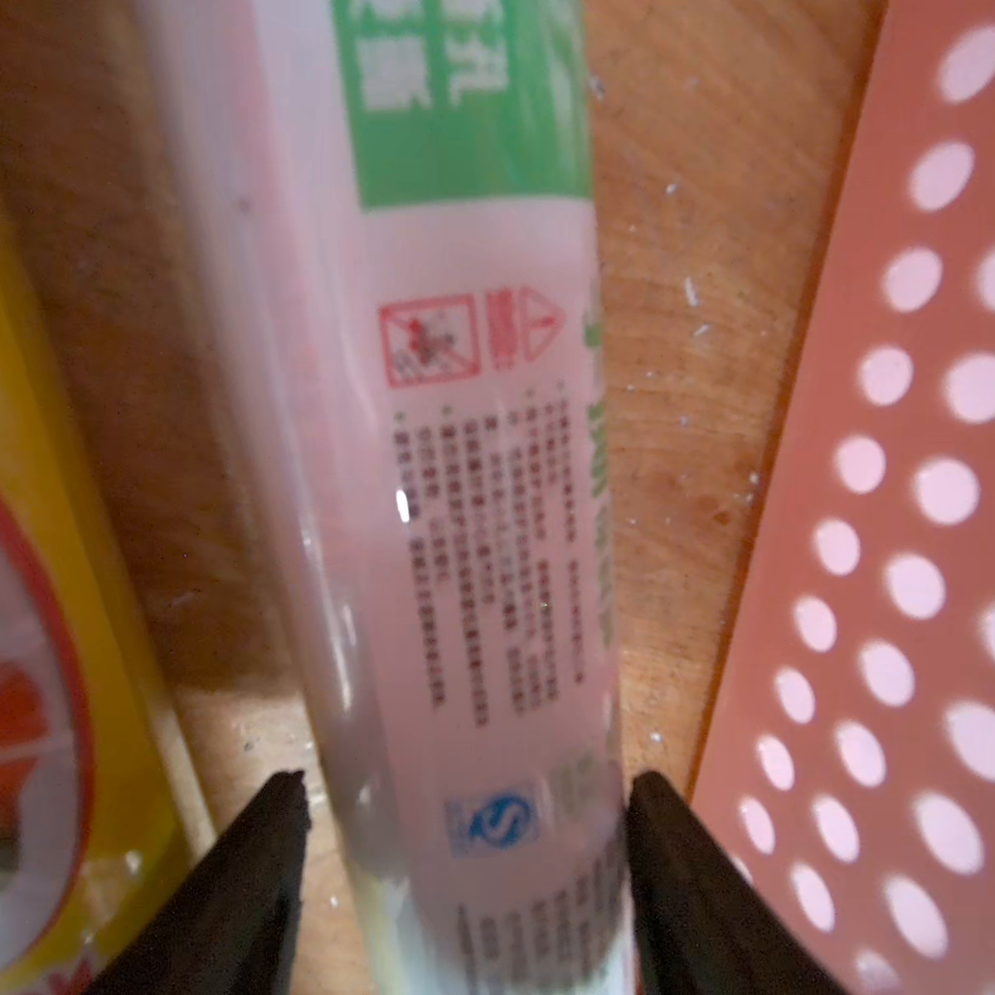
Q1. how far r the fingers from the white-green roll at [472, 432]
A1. around 6.6 cm

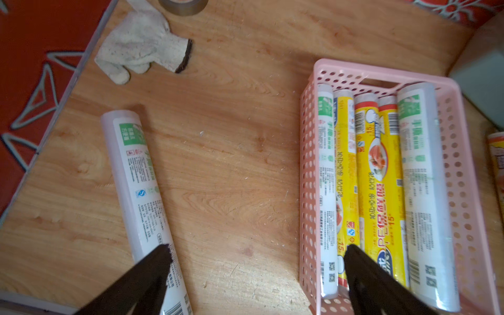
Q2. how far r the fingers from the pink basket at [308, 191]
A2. around 19.4 cm

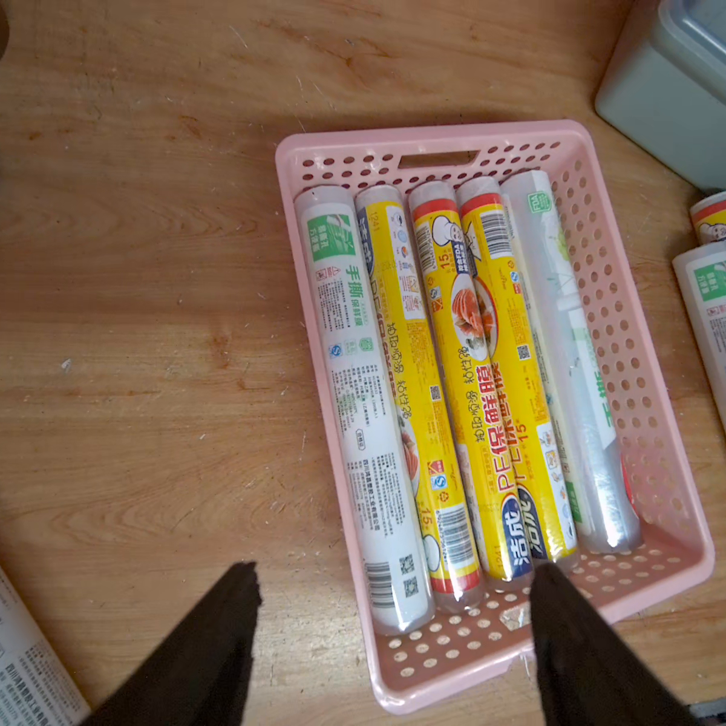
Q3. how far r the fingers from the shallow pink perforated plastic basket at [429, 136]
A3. around 28.6 cm

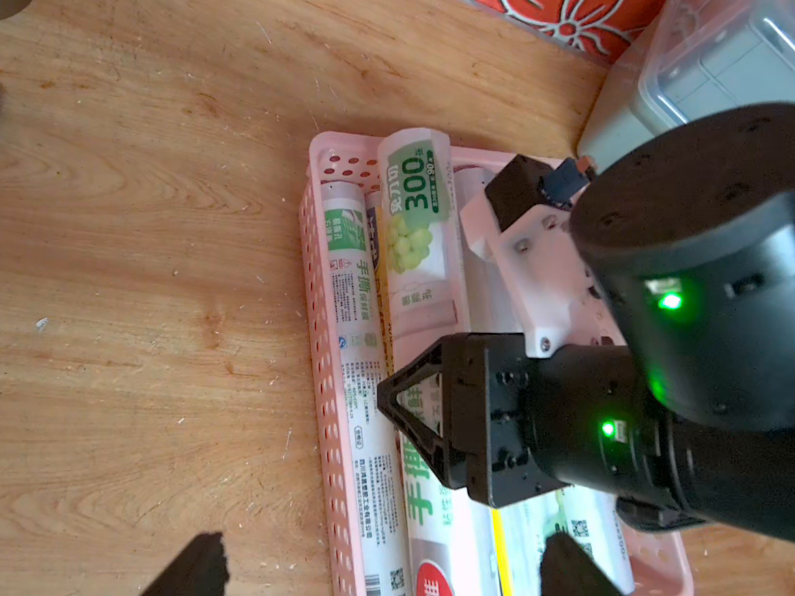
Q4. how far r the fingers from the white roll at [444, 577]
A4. around 17.4 cm

